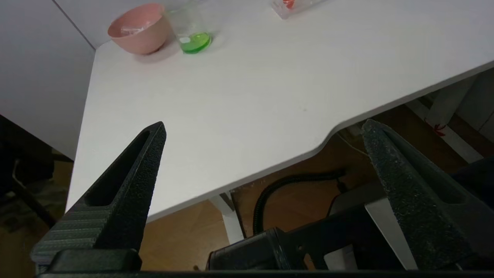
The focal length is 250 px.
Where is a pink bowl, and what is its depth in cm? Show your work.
Pixel: (149, 30)
Endpoints: (116, 43), (165, 19)
Apparent size = √((165 − 116)² + (43 − 19)²) = 55 px
Actual size ≈ 12.5 cm
Distance from the camera = focal length × actual size ÷ apparent size = 250 × 12.5 ÷ 55 = 56.8 cm
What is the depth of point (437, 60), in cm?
39.1
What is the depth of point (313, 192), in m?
1.15
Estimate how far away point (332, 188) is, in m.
1.14
